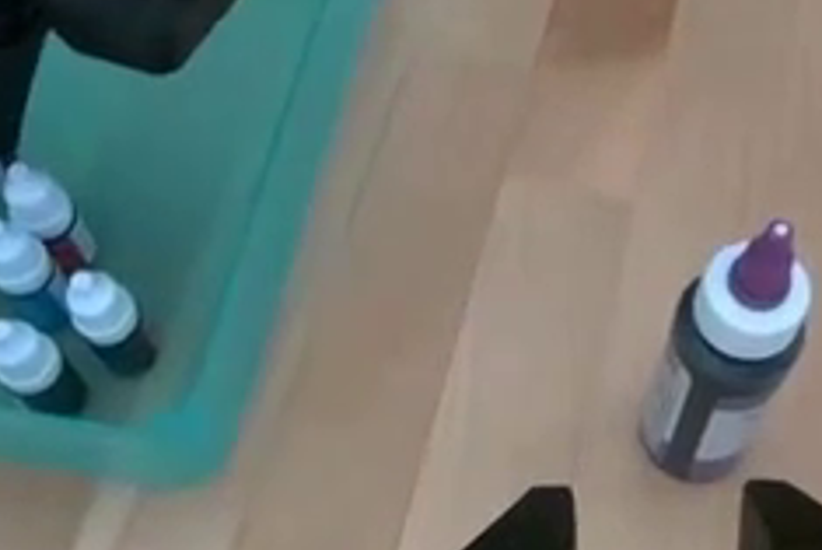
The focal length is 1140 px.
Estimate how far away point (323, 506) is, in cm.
34.6
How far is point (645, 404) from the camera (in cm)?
35.1
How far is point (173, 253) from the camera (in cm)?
38.4
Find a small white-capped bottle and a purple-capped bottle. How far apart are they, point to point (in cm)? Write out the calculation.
Small white-capped bottle: pixel (43, 211), depth ≈ 34.7 cm
Purple-capped bottle: pixel (743, 310), depth ≈ 27.8 cm
Offset in the image plane ≈ 20.6 cm
Depth offset = 34.7 - 27.8 = 6.9 cm
Distance = sqrt(offset in the image plane^2 + depth offset^2) = sqrt(20.6^2 + 6.9^2) = 21.7 cm
